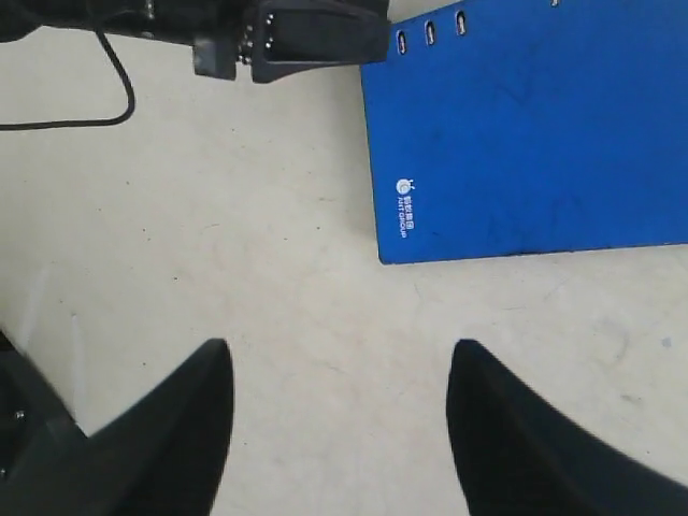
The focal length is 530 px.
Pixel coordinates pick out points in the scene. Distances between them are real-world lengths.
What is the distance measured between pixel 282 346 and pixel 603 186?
24.9 centimetres

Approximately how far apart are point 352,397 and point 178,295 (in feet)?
0.627

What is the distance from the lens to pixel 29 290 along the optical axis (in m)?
0.601

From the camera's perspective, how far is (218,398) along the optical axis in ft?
0.345

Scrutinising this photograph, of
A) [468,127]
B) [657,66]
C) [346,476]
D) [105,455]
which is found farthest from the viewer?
[346,476]

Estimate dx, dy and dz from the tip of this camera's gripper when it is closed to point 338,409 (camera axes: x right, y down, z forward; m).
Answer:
(-0.003, 0.091, 0.257)

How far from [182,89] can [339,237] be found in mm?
215

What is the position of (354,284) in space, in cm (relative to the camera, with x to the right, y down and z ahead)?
(0.8, 3.4, 37.4)

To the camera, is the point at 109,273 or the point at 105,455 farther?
the point at 109,273

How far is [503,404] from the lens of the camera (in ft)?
0.288

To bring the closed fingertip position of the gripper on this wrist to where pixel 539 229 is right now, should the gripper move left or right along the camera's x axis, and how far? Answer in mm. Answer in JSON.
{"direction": "right", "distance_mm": 107}

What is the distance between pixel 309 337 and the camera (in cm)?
39.3

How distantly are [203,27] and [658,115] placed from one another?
221 mm

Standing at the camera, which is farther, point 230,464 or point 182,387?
point 230,464

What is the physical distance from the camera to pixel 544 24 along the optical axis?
288 millimetres

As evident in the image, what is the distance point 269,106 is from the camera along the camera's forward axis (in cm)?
42.2

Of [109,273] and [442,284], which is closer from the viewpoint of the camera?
[442,284]

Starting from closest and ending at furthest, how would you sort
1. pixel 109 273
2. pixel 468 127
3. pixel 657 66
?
pixel 657 66, pixel 468 127, pixel 109 273

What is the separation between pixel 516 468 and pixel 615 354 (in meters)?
0.240

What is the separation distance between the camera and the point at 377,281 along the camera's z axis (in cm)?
36.3

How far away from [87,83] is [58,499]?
57.7 cm

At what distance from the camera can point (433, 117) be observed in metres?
0.320

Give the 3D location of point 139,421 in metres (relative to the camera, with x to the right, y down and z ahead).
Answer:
(-0.031, 0.029, 0.082)

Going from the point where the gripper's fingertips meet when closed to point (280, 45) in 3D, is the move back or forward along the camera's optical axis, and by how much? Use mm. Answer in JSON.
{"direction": "forward", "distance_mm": 133}

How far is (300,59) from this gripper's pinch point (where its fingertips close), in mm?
183

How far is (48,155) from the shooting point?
59.0 cm

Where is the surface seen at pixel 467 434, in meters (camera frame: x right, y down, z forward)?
(0.024, 0.038, 0.103)
